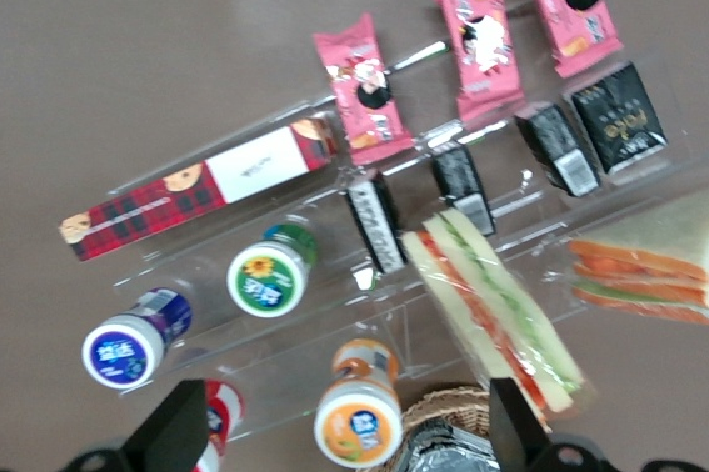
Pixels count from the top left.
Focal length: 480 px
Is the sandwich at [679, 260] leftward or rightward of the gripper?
Right

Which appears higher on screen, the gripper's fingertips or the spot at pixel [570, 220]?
The spot at pixel [570, 220]

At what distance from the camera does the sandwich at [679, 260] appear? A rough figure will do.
About 264 mm

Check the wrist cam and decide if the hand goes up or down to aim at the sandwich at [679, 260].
Up

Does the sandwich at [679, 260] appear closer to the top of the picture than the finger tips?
Yes

